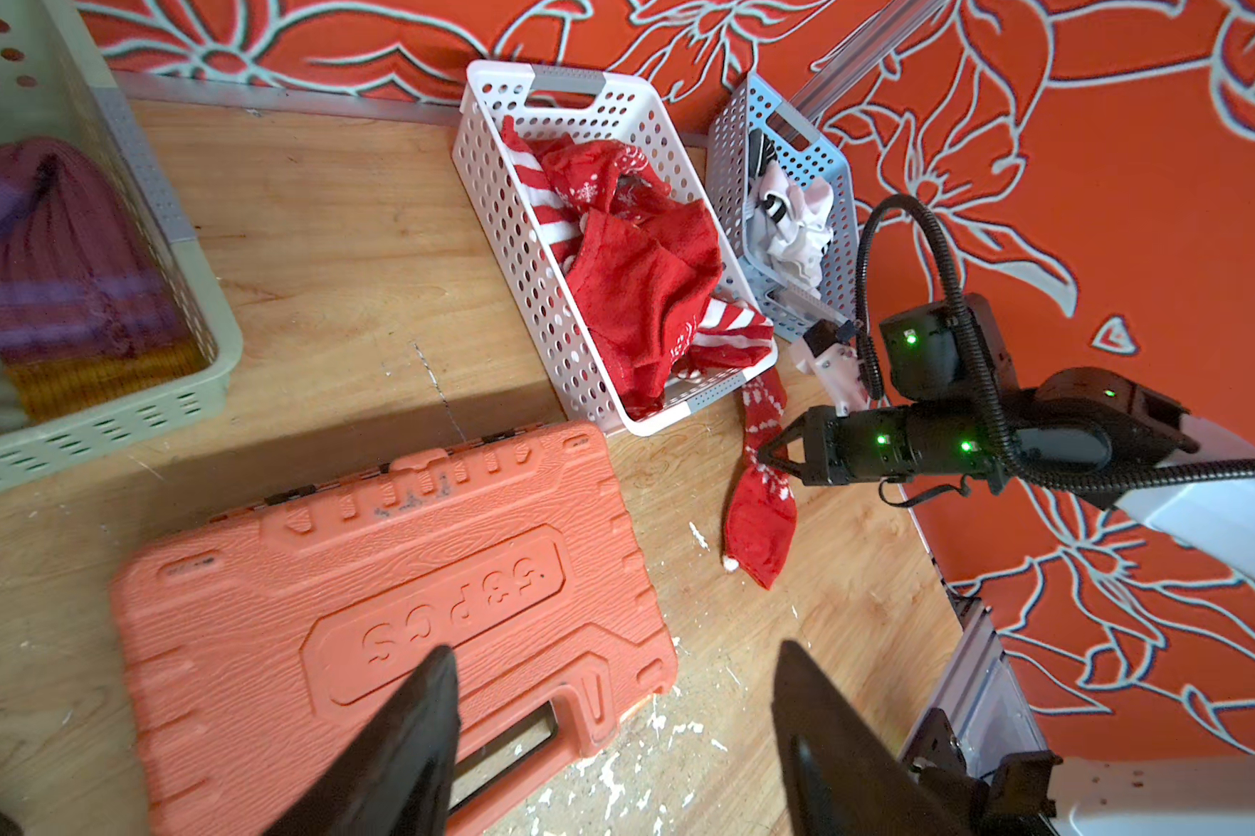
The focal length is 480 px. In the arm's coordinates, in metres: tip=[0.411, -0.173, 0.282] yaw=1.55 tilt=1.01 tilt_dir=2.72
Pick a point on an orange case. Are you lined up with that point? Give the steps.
Orange case: at (379, 610)
Spot straight below the gripper: (408, 641)
Error right in the image ≈ -0.016 m
Error up in the image ≈ 0.014 m
Image right, in the arm's axes = (cos(yaw), sin(yaw)) = (cos(1.55), sin(1.55)) = (0.021, 1.000)
Image up, in the arm's axes = (-sin(yaw), cos(yaw)) = (-1.000, 0.021)
Move = error right * image right + error up * image up = -0.016 * (0.021, 1.000) + 0.014 * (-1.000, 0.021) = (-0.014, -0.016) m
Target = tip + move = (0.411, -0.173) + (-0.014, -0.016) = (0.397, -0.189) m
Length of the move = sqrt((-0.014)^2 + (-0.016)^2) = 0.021 m
Lined up (within 0.02 m)? 0.021 >= 0.02, so no
